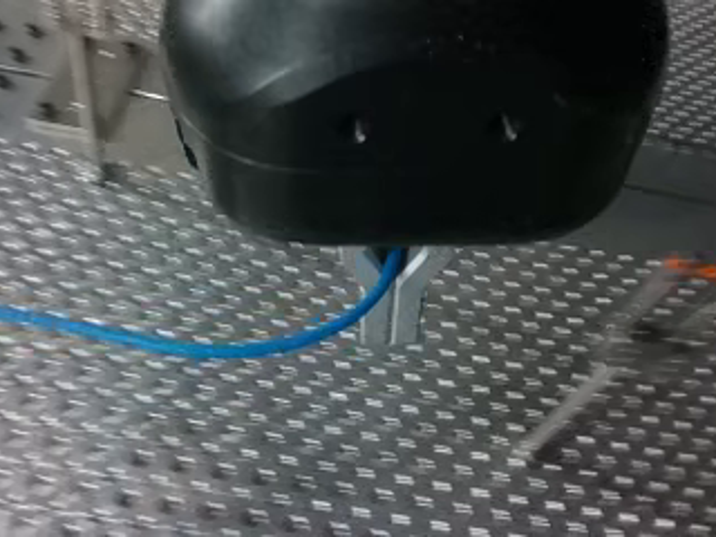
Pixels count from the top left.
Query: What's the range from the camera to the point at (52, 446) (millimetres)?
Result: 321 millimetres
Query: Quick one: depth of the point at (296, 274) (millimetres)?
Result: 409 millimetres
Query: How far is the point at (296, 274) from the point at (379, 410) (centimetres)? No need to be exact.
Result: 10 centimetres
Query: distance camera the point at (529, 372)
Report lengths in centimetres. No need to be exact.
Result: 39 centimetres
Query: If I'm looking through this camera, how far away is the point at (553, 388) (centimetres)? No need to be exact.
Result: 39 centimetres
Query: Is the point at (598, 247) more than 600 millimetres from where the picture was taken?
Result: No
